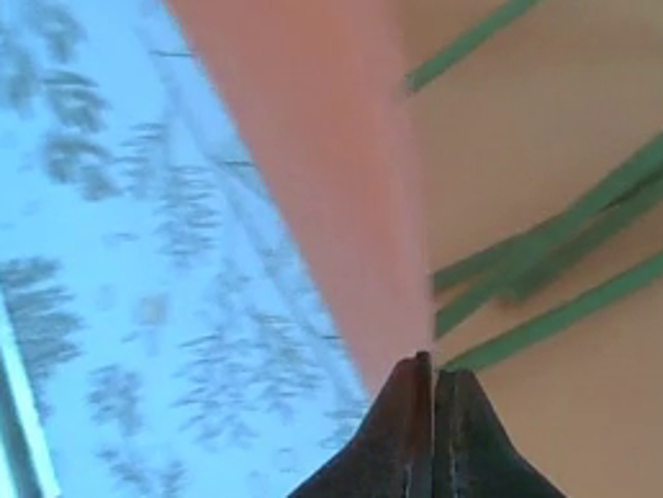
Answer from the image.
(1) Please report the distance between the lens and the spot at pixel (445,334).
Solution: around 286 mm
(2) The spot at pixel (433,283) is how far from the spot at pixel (176,489)?
Solution: around 95 mm
(3) Looking at this photo, what's the depth of the spot at pixel (515,52)?
Solution: around 298 mm
(4) Say the depth of the spot at pixel (176,489).
Solution: around 298 mm
(5) Find out if the spot at pixel (137,96) is farther than 410 mm from the camera
Solution: no
(6) Depth of the spot at pixel (132,429) from the viewer?
Solution: around 305 mm
(7) Estimate the distance between the camera and the spot at pixel (574,83).
Solution: around 291 mm
